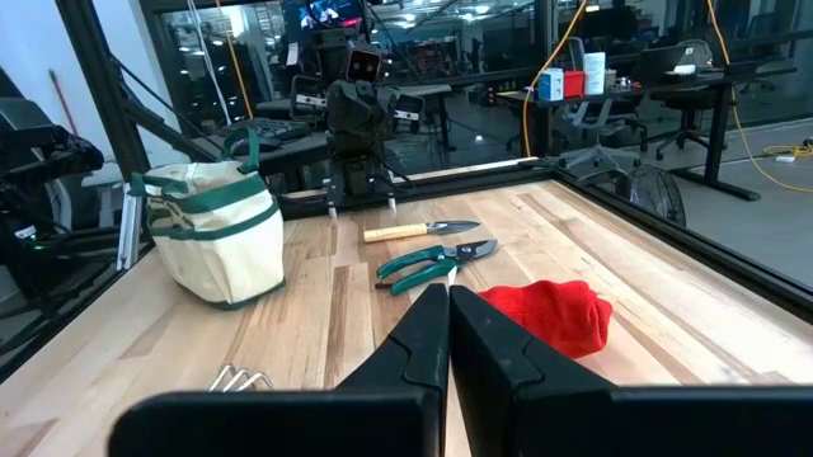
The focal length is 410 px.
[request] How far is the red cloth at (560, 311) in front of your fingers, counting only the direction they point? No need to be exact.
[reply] 0.18 m
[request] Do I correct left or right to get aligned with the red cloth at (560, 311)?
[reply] right
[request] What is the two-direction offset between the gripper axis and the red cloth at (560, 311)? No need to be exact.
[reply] 0.10 m to the right, 0.12 m down
